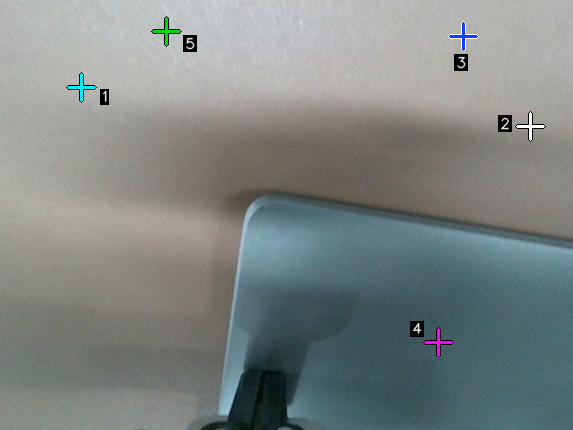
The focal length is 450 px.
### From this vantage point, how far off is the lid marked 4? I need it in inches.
Around 6.1 inches.

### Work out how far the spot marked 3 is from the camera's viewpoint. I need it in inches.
I'd estimate 5.0 inches.

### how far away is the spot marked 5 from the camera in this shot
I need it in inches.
4.9 inches.

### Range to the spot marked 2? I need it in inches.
5.3 inches, roughly.

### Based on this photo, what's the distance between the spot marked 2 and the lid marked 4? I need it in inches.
About 3.1 inches.

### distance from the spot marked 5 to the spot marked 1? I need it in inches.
Approximately 1.2 inches.

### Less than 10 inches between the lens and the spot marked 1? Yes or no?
Yes

